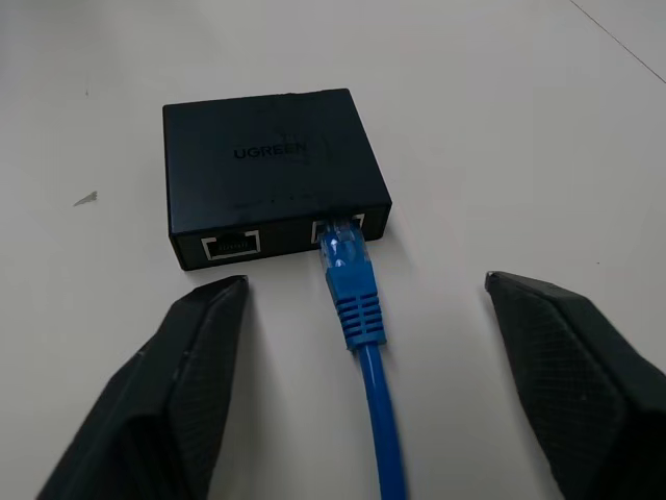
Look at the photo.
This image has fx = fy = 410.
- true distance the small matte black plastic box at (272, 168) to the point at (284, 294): 34 mm.
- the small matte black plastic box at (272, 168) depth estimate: 110 mm.
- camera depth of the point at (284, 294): 113 mm.
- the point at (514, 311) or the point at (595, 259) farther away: The point at (595, 259).
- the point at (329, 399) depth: 99 mm.
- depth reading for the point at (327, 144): 117 mm.
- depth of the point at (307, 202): 105 mm.
